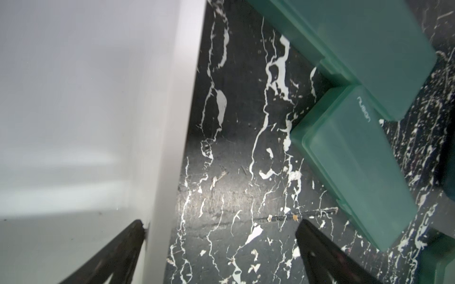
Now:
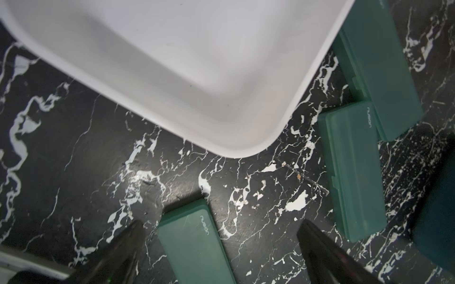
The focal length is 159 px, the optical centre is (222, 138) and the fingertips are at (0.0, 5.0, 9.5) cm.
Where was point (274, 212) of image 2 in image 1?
[282, 269]
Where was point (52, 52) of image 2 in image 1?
out of view
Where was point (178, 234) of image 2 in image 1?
out of view
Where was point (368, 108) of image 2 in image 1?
[359, 97]
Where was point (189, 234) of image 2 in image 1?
out of view
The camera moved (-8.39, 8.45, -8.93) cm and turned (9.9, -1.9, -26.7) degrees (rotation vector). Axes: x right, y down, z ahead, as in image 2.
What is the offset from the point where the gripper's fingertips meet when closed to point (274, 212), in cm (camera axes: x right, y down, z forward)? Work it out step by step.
In image 1: (282, 269)
Lens distortion: small
Without the rotation = (282, 269) rotated by (-9.9, 1.9, 26.7) degrees = (214, 343)
Disparity in y = 343 - 212 = 131 px
Pixels from centre = 343 - 138 = 205 px
Depth = (focal length · move down - pixels from centre · move ahead) / disparity = (159 · 8.45 - 205 · (-8.93)) / 131 = (1343.55 - (-1830.65)) / 131 = 3174.2 / 131 = 24.2 cm
Right of the camera ≈ 7.9 cm
Down from the camera ≈ 10.6 cm
Offset = (right, down, depth) - fingertips = (7.9, 10.6, 24.2) - (0.0, 5.0, 9.5) = (7.9, 5.6, 14.7) cm
Between the fingers? no
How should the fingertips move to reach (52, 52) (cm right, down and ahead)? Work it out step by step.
In image 1: out of view, so can't triangulate
Depth by eye ≈ 12.0 cm
Right of the camera ≈ -12.9 cm
Down from the camera ≈ -6.1 cm
Offset = (right, down, depth) - fingertips = (-12.9, -6.1, 12.0) - (0.0, 5.0, 9.5) = (-12.9, -11.1, 2.5) cm
Between the fingers? no
